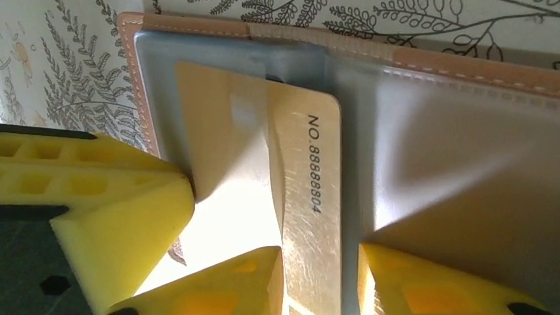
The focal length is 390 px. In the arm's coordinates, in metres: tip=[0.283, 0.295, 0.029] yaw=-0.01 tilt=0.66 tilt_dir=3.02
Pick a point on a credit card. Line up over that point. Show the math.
Credit card: pixel (308, 175)
Spot straight below the gripper: (328, 255)
Gap right in the image ≈ -0.004 m
Gap up in the image ≈ 0.021 m
Image right, in the arm's axes = (cos(yaw), sin(yaw)) = (cos(-0.01), sin(-0.01)) = (1.000, -0.010)
Image up, in the arm's axes = (-sin(yaw), cos(yaw)) = (0.010, 1.000)
Move = gap right × image right + gap up × image up = -0.004 × (1.000, -0.010) + 0.021 × (0.010, 1.000) = (-0.004, 0.021) m
New position = tip + move = (0.283, 0.295) + (-0.004, 0.021) = (0.279, 0.316) m
Length of the move = √((-0.004)² + 0.021²) = 0.021 m
Lined up before the move (within 0.02 m)? 0.021 ≥ 0.02, so no
